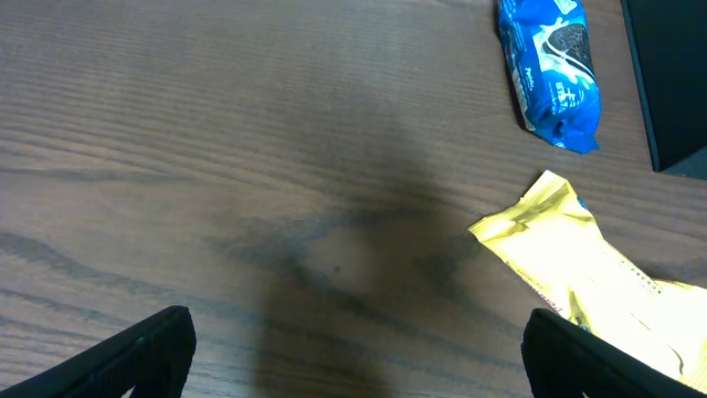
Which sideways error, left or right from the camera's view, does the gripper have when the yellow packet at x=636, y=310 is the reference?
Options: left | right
left
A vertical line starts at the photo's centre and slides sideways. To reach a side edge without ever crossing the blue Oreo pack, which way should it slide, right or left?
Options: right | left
left
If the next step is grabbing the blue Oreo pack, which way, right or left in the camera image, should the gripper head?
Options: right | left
right
